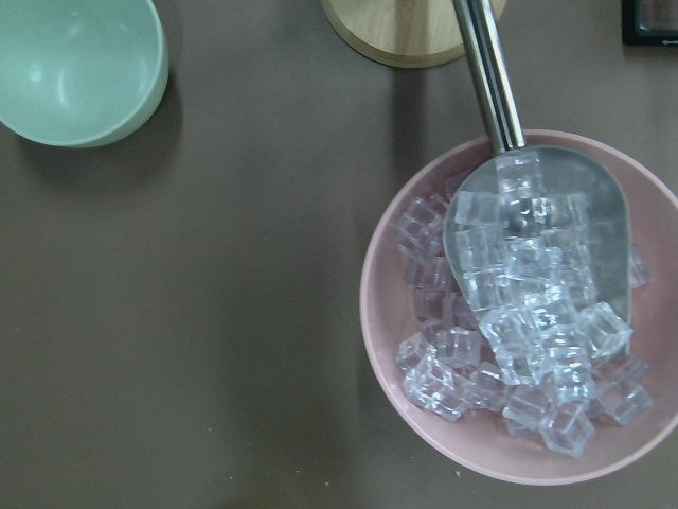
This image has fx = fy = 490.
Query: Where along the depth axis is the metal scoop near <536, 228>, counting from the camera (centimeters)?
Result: 29.0 centimeters.
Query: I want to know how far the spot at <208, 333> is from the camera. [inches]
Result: 15.0 inches.
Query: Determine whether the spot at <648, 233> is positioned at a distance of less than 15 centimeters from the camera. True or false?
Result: False.
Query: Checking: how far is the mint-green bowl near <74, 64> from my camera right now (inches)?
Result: 15.2 inches.
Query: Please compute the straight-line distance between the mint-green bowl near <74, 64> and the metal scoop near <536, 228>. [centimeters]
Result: 36.7 centimeters.
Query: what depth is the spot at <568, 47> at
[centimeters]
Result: 38.3 centimeters.
